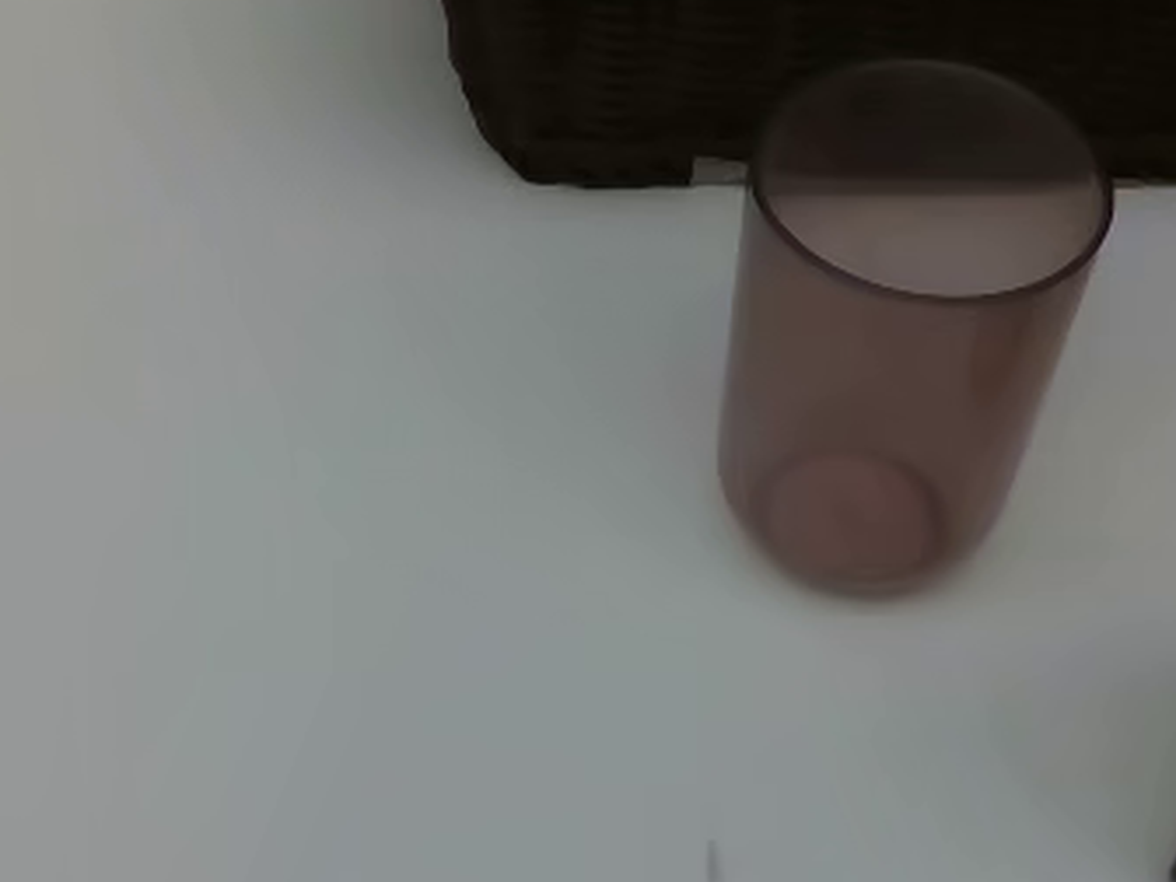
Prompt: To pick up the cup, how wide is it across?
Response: 65 mm.

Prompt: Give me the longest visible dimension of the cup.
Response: 112 mm.

